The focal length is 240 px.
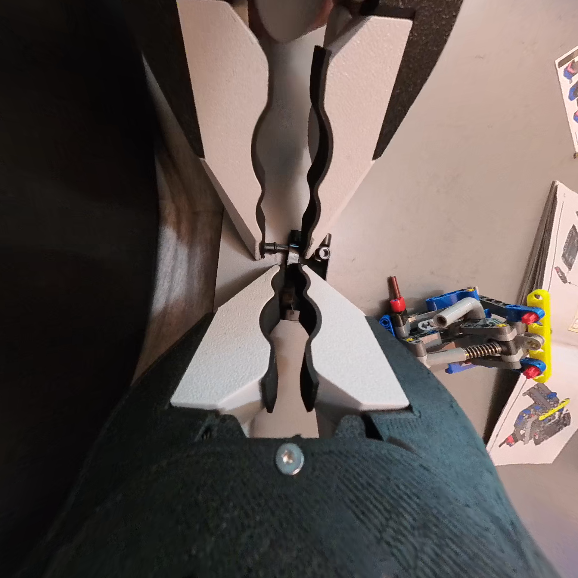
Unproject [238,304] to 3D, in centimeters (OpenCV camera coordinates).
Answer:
(-2.1, 0.6, 9.9)

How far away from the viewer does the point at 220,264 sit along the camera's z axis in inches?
5.69

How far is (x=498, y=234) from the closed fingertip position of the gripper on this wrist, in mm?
185

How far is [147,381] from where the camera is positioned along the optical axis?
0.226 ft

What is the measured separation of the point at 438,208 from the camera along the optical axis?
18.3 centimetres

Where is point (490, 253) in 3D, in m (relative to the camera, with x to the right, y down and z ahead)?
(0.168, -0.030, 0.202)

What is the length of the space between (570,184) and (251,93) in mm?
301

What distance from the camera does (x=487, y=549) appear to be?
39 mm

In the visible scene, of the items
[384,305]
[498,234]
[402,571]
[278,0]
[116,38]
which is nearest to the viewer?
[402,571]

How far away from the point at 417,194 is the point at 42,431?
25.1cm

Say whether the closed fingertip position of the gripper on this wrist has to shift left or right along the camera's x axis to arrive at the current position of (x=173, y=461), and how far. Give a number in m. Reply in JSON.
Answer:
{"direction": "left", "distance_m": 0.023}

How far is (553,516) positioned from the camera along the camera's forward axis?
10.61 inches

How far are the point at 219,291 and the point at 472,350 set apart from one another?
0.151 meters

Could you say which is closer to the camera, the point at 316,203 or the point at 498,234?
the point at 316,203

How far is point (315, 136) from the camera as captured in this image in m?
0.124

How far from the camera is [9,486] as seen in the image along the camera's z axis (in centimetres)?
10.2

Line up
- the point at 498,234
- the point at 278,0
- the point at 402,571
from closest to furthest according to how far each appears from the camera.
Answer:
the point at 402,571
the point at 278,0
the point at 498,234

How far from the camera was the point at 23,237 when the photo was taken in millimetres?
91

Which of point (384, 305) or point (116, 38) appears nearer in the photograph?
point (116, 38)

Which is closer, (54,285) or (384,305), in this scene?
(54,285)

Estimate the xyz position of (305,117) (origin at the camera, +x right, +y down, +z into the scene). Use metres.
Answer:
(0.010, -0.105, 0.149)

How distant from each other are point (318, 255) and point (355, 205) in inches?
1.85

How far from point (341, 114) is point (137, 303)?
13.2cm

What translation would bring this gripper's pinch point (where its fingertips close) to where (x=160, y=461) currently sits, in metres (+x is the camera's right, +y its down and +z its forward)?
(-0.026, 0.049, -0.104)

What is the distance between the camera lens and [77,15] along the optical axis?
0.100 m

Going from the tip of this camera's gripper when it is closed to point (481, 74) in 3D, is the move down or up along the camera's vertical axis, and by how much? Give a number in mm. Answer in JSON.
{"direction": "up", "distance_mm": 145}

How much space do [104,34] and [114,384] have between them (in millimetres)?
167
